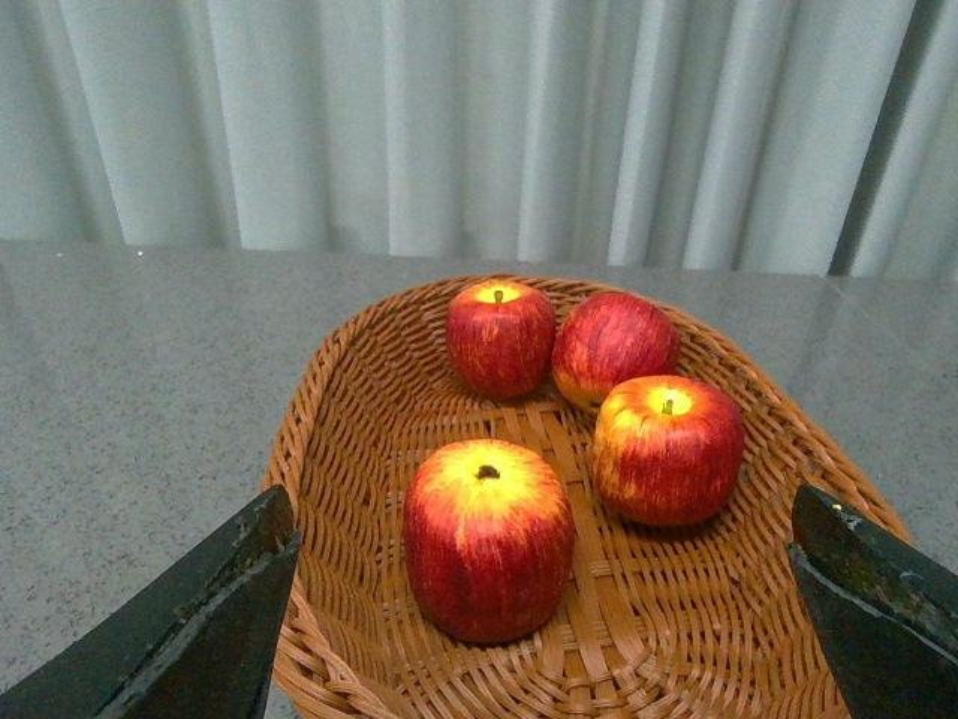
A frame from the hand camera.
Wider than 1.1 inches? I mean the red apple at (x=487, y=510).
a) Yes
b) No
Answer:
a) Yes
Give the depth of the red apple at (x=487, y=510) relative to the camera.
a) 17.4 inches
b) 8.4 inches
c) 36.2 inches
Answer:
b) 8.4 inches
